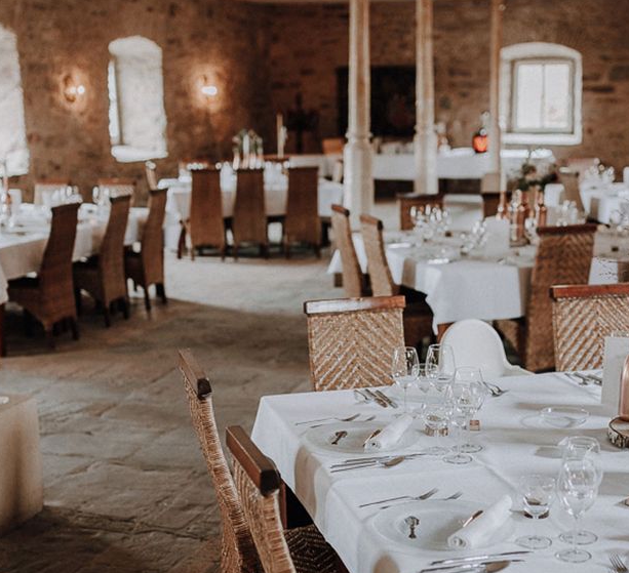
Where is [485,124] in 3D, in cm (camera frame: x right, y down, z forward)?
(291, -275, 1542)

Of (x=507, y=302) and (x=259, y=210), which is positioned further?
(x=259, y=210)

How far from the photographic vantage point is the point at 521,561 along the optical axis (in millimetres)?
1805

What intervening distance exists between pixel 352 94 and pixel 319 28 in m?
9.24

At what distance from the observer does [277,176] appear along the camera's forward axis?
10.7 meters

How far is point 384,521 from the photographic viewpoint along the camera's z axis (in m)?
2.00

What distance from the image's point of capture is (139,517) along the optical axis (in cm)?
373

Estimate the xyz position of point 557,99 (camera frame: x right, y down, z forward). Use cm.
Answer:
(431, -331, 1608)

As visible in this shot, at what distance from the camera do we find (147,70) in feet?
44.7

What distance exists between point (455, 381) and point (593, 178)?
316 inches

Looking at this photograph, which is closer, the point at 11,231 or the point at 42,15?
the point at 11,231

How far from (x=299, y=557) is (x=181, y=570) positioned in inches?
38.0

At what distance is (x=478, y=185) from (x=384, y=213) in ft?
11.4

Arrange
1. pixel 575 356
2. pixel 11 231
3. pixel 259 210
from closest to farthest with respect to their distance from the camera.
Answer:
pixel 575 356 < pixel 11 231 < pixel 259 210

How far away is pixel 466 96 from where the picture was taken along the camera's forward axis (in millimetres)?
16327

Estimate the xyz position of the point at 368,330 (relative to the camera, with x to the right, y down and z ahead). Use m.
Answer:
(0.20, 0.16, 3.37)

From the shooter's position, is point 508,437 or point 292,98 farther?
point 292,98

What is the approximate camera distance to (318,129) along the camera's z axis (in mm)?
16827

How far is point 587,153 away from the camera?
15.7 metres

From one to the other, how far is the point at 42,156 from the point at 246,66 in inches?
228

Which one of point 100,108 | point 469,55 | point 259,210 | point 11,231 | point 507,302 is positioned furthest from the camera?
point 469,55

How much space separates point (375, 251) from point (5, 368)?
2531 millimetres

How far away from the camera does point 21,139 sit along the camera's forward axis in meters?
10.7
